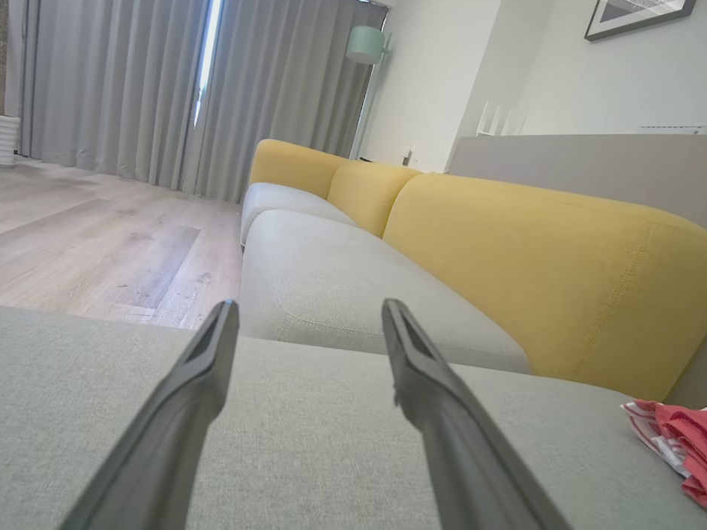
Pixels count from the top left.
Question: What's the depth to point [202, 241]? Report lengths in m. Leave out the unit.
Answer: 1.995

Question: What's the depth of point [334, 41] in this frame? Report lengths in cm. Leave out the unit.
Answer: 339.5

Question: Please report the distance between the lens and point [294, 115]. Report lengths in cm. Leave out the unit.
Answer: 347.1

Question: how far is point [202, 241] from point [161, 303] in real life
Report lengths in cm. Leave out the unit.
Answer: 88.0

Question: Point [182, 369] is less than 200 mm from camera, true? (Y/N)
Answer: Y.

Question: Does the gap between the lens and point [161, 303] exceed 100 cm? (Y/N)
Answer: Y.

